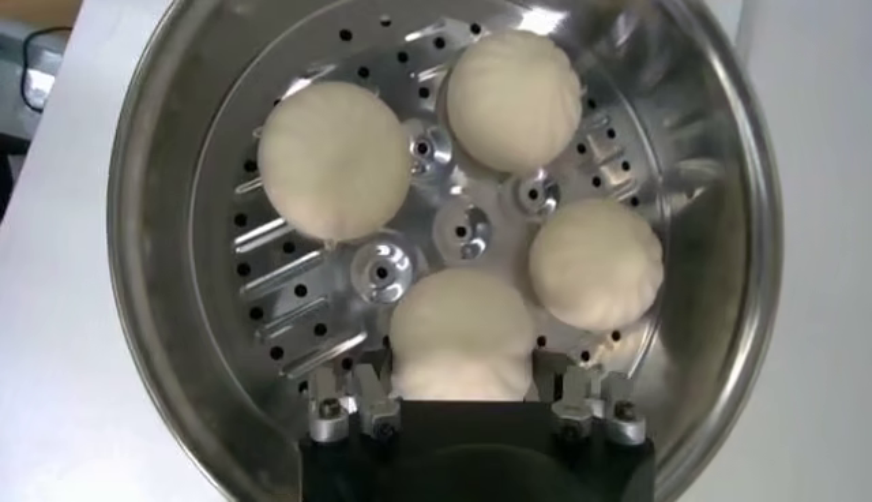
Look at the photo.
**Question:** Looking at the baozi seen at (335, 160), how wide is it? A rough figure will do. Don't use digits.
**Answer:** Seventy-two millimetres.

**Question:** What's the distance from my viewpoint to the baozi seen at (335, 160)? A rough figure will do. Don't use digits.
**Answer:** Two hundred three millimetres.

